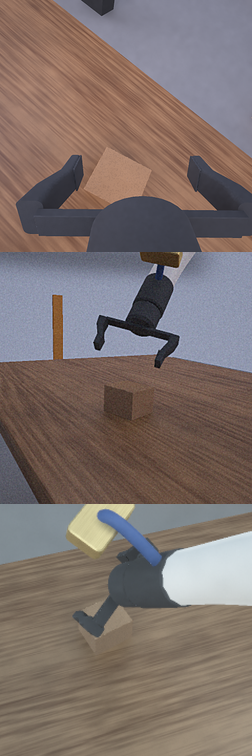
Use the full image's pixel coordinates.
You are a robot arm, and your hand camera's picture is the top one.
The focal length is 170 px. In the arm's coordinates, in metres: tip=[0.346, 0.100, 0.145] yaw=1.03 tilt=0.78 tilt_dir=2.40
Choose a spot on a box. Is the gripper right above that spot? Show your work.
Box: pixel (117, 177)
Spot straight below the gripper: (124, 172)
Gap right in the picture ≈ -0.009 m
Gap up in the picture ≈ -0.007 m
Picture right, in the arm's axes = (cos(yaw), sin(yaw)) = (cos(1.03), sin(1.03)) = (0.515, 0.857)
Picture up, in the arm's axes = (-sin(yaw), cos(yaw)) = (-0.857, 0.515)
Move = gap right × picture right + gap up × picture up = -0.009 × (0.515, 0.857) + (-0.007) × (-0.857, 0.515) = (0.001, -0.011) m
Target = tip + move = (0.346, 0.100) + (0.001, -0.011) = (0.347, 0.089) m
Distance to move = √(0.001² + (-0.011)²) = 0.011 m
Lined up (within 0.02 m)? 0.011 < 0.02, so yes
